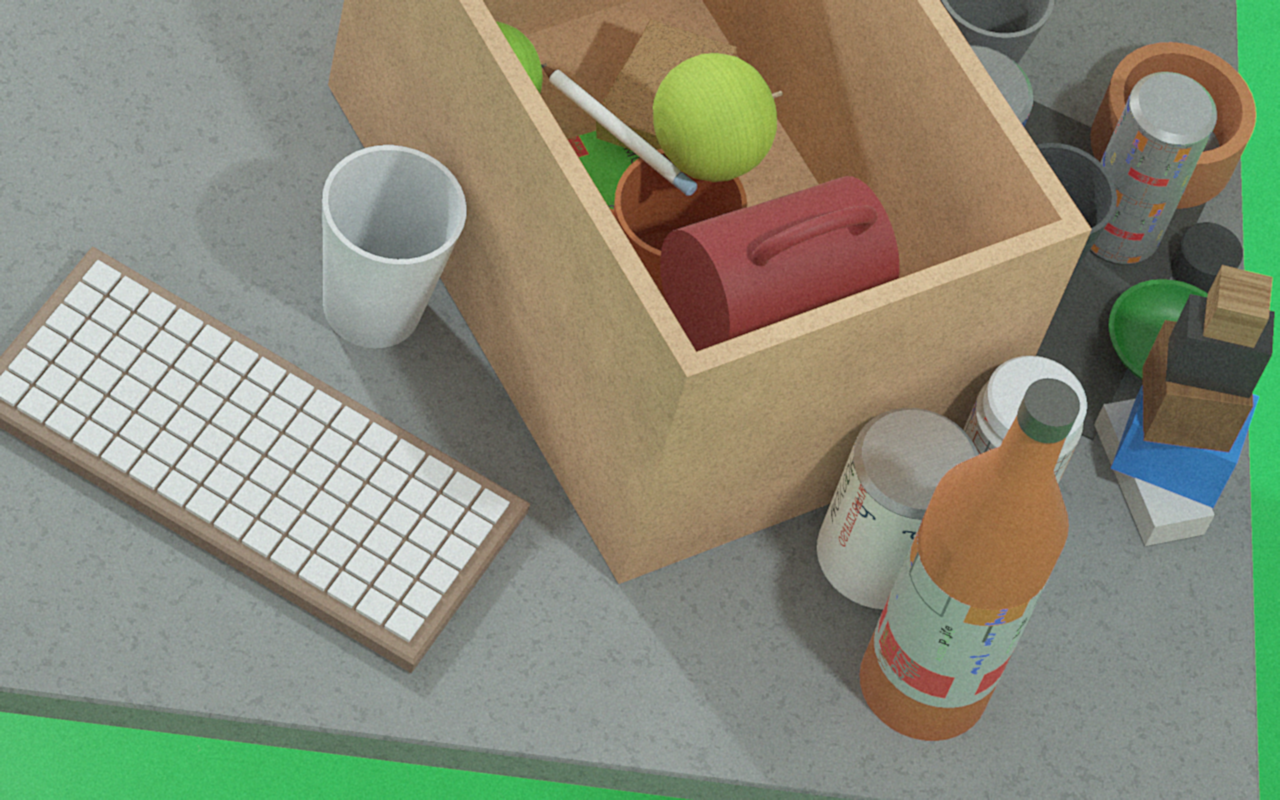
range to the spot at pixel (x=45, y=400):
2.6 m
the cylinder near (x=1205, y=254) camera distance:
2.8 m
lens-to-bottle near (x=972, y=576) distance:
2.5 m
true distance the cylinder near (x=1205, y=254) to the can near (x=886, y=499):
0.3 m
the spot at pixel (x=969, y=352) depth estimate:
2.6 m
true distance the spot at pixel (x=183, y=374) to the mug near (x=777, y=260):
0.4 m
